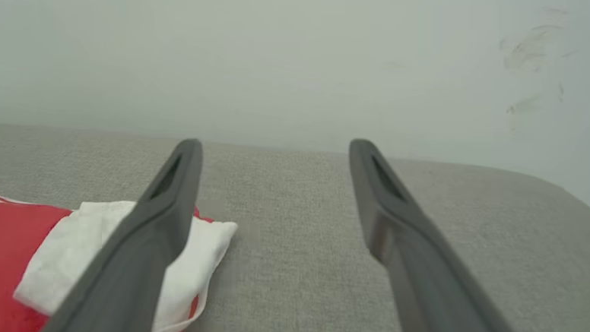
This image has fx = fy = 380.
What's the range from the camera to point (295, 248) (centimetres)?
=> 28.4 cm.
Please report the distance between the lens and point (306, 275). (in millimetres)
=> 263 mm.
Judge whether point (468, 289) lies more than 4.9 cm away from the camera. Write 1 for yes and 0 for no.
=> 1
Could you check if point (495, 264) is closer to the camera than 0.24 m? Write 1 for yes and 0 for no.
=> 0
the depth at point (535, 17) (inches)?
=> 20.3 in.
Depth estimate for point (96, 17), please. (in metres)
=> 0.518 m.
